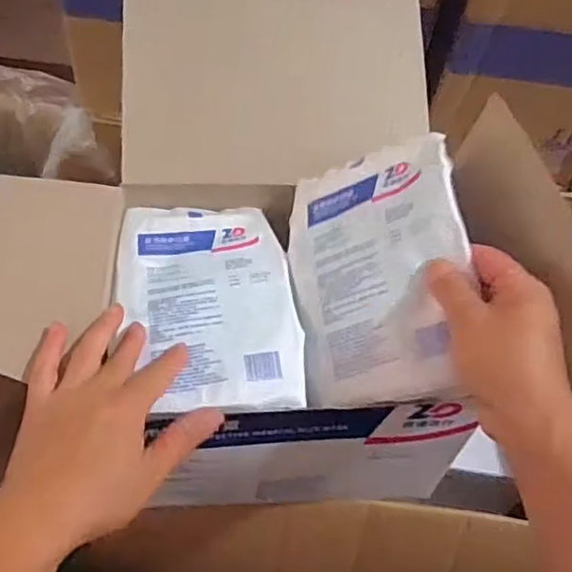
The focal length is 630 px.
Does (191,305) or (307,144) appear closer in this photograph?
(191,305)

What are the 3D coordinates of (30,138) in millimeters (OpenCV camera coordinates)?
(-342, -197, 812)

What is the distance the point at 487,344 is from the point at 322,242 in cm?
15.0

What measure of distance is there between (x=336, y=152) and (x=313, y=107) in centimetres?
4.4

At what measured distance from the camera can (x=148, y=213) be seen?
20.00 inches

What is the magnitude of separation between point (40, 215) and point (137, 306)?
0.361 ft

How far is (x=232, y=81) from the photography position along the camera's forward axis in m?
0.522

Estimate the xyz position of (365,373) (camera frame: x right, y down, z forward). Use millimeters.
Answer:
(51, 56, 420)

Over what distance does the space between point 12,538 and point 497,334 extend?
0.877 feet

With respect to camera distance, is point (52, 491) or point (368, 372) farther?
point (368, 372)

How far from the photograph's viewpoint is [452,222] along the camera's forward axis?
0.406 metres

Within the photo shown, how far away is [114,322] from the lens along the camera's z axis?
0.408 meters

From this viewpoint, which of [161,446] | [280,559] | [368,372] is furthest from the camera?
[280,559]

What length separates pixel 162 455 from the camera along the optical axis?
1.158 feet

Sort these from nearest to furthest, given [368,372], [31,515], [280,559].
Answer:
1. [31,515]
2. [368,372]
3. [280,559]

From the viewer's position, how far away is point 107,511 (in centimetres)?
32.7

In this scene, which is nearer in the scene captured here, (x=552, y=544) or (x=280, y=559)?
(x=552, y=544)

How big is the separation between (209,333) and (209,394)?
45 mm

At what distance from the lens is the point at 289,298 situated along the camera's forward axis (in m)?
0.458

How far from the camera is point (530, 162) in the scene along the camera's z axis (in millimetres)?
420

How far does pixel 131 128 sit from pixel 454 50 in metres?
0.373

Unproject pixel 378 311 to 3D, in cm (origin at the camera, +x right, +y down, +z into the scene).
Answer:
(6.0, 1.6, 41.9)

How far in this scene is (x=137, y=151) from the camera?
502 millimetres
